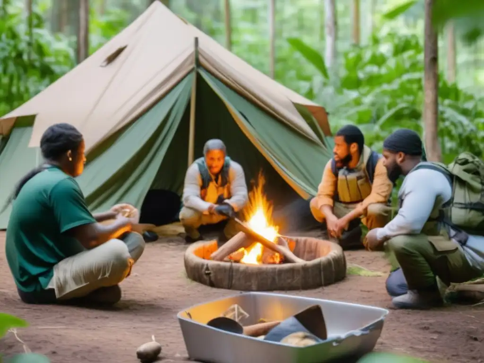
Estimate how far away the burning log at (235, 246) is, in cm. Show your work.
Opposite edges: (214, 260), (248, 236)
Real span ≈ 33.9 cm
Span in the image = √((248 − 214)² + (260 − 236)²) = 42 px
Focal length ≈ 620 px
Distance = focal length × real span ÷ span in the image = 620 × 33.9 ÷ 42 = 500.4 cm
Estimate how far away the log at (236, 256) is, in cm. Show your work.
Opposite edges: (227, 260), (245, 249)
Real span ≈ 17.2 cm
Span in the image = √((245 − 227)² + (260 − 249)²) = 21 px
Distance = focal length × real span ÷ span in the image = 620 × 17.2 ÷ 21 = 507.8 cm
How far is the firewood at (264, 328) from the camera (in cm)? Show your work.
Opposite edges: (242, 330), (280, 322)
Real span ≈ 20.3 cm
Span in the image = √((280 − 242)² + (330 − 322)²) = 39 px
Distance = focal length × real span ÷ span in the image = 620 × 20.3 ÷ 39 = 322.7 cm
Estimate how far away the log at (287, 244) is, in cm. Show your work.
Opposite edges: (277, 237), (295, 246)
Real span ≈ 17.9 cm
Span in the image = √((295 − 277)² + (246 − 237)²) = 20 px
Distance = focal length × real span ÷ span in the image = 620 × 17.9 ÷ 20 = 554.9 cm
